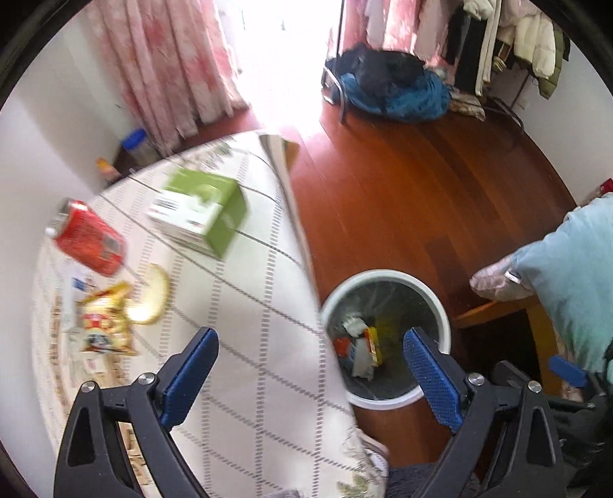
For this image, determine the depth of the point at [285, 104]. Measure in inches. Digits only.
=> 43
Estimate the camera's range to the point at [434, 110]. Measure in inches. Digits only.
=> 36
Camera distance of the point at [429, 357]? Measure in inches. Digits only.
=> 3
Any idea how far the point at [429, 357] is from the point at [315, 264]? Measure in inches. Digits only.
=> 25
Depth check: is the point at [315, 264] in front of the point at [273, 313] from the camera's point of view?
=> no
